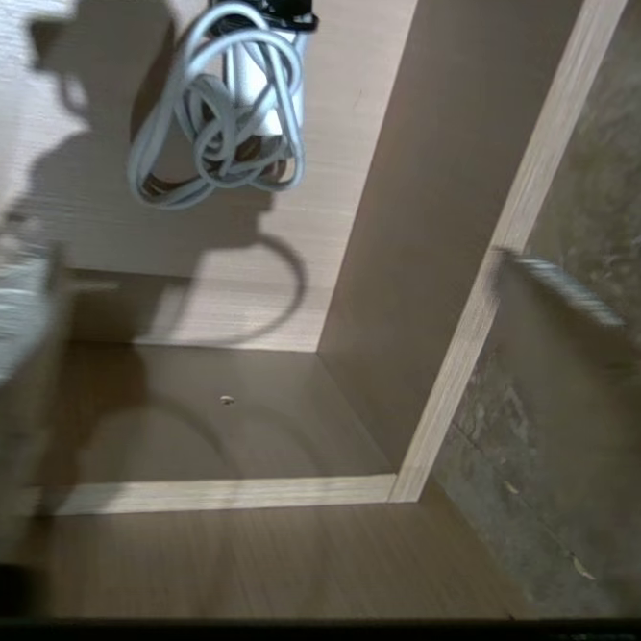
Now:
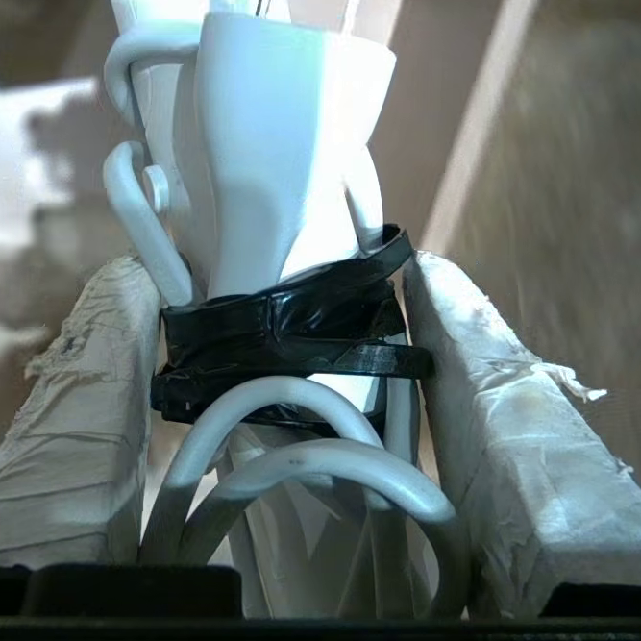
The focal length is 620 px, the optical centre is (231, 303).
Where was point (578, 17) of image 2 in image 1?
out of view
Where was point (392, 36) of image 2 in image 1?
[414, 34]
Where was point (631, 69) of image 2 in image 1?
out of view
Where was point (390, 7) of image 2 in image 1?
out of view
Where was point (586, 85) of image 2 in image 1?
out of view
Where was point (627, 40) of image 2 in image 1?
out of view
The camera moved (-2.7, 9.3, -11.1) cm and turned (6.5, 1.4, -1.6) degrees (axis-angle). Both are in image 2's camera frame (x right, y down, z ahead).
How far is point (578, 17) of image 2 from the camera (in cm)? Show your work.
Same point in image 1: out of view, so can't triangulate
Depth by eye ≈ 42.4 cm
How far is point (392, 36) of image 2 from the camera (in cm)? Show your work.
Same point in image 1: (414, 34)
Lens distortion: small
Corrected for the turn = (414, 34) rotated by (-6.5, -1.4, 1.6) degrees = (397, 120)
Disparity in y = 120 − 36 = 84 px
Pixels from centre = 120 − 303 = -183 px
Depth = (focal length × move down − pixels from centre × move ahead) ÷ disparity = (620 × 9.3 − (-183) × (-11.1)) ÷ 84 = (5766 − 2031.3) ÷ 84 = 3734.7 ÷ 84 = 44.5 cm
